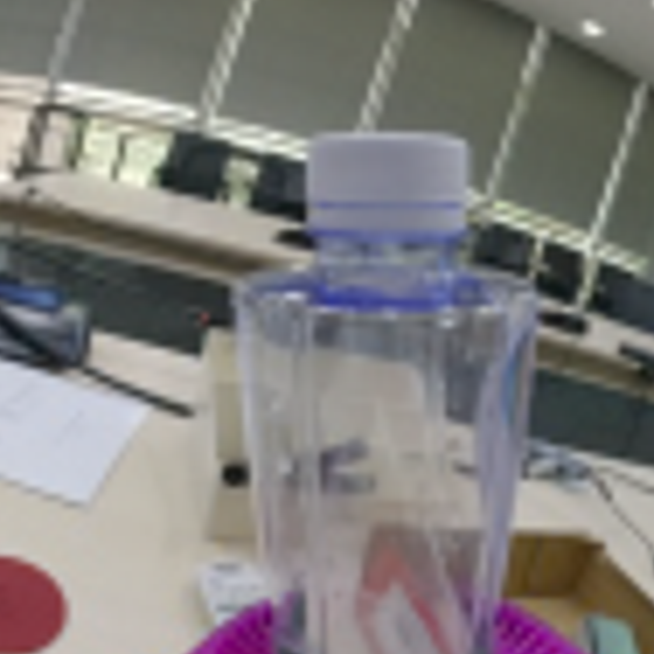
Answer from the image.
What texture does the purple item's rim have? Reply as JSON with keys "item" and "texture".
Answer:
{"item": "purple rim", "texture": "ribbed"}
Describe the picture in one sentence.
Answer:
A clear plastic bottle with a white cap stands in front of a pale desk holding papers, a brown box and other items, with more tables and large window blinds behind.
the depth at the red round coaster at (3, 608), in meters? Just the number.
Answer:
0.31
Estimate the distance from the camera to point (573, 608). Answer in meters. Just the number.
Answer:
0.47
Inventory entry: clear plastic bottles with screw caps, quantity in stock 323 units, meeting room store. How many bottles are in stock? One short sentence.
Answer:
There are 323 units in stock.
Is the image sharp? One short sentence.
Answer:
No, the image is blurry and looks low in resolution.
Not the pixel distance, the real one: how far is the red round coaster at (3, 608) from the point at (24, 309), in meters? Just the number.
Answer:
0.46
